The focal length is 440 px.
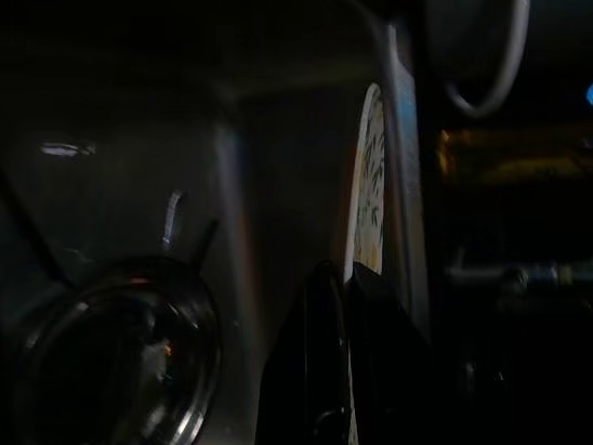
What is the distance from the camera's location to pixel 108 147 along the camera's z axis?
13.96 inches

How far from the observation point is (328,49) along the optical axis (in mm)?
365

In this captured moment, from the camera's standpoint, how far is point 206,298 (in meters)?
0.381

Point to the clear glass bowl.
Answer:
(120, 372)

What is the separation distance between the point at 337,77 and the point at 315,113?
0.130 feet

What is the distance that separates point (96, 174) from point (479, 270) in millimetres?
376

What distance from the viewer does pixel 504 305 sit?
0.404 meters

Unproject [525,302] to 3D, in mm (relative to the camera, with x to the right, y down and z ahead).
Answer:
(213, 75, 405)

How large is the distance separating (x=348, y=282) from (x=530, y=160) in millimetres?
362

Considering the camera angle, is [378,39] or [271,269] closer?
[378,39]

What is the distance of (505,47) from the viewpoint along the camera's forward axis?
0.350 meters

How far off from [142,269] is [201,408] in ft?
0.414

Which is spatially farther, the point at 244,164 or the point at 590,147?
the point at 244,164

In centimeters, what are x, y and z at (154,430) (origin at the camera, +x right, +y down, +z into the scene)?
(-11.1, 16.2, 34.7)

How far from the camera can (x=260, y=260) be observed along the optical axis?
0.480 m

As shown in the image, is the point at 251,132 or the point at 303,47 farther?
the point at 251,132

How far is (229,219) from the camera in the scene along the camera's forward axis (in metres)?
0.467

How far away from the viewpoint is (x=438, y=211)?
444mm
